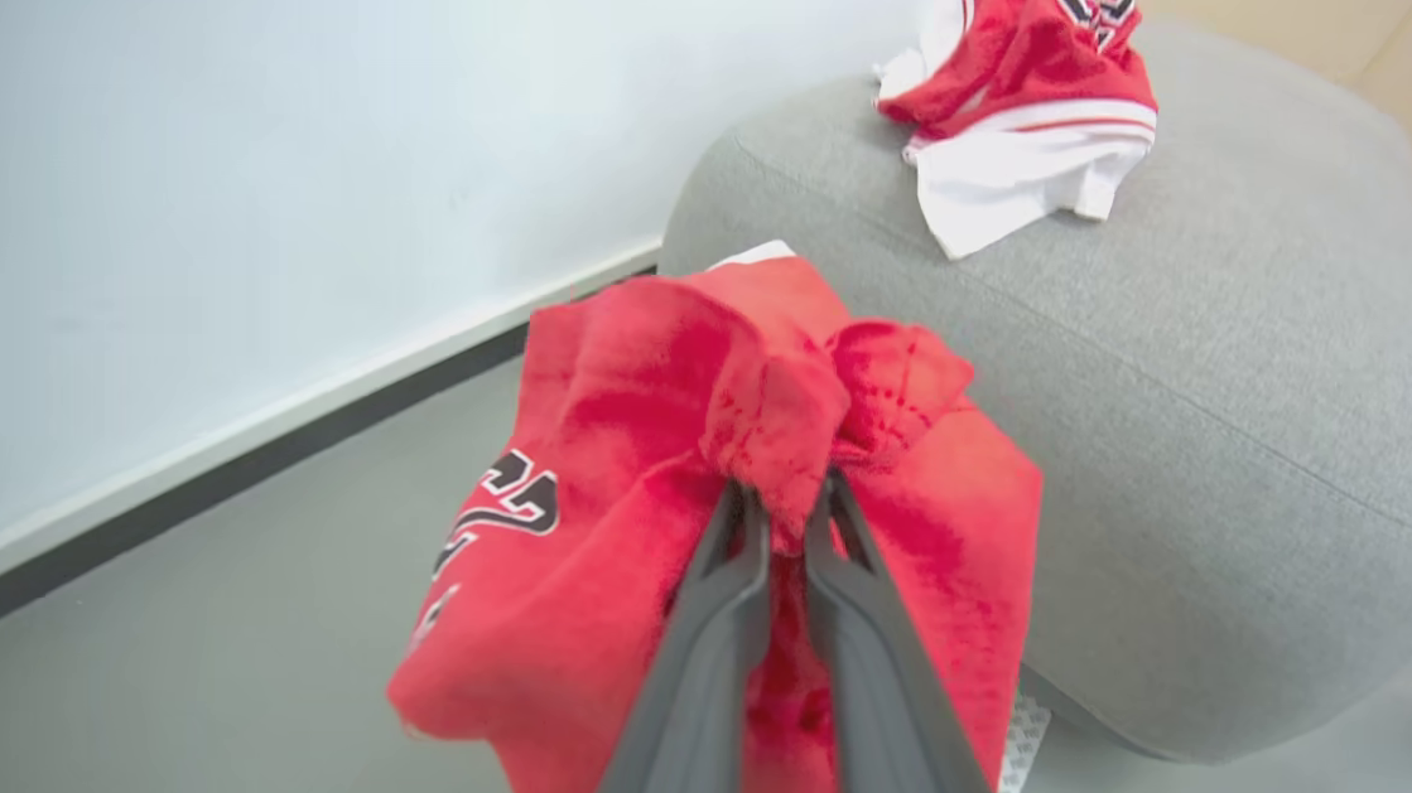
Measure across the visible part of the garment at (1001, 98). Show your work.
Real span ≈ 14.2 cm
Endpoints: (913, 122), (1140, 61)
Apparent span = √((1140 − 913)² + (122 − 61)²) = 235 px
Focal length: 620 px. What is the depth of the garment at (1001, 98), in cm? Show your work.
Depth = focal length × real span / apparent span = 620 × 14.2 / 235 = 37.5 cm
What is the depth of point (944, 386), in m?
0.11
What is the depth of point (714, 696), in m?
0.07
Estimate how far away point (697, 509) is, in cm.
10.0
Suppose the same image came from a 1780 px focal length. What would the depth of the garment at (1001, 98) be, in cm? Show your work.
Depth = focal length × real span / apparent span = 1780 × 14.2 / 235 = 107.6 cm
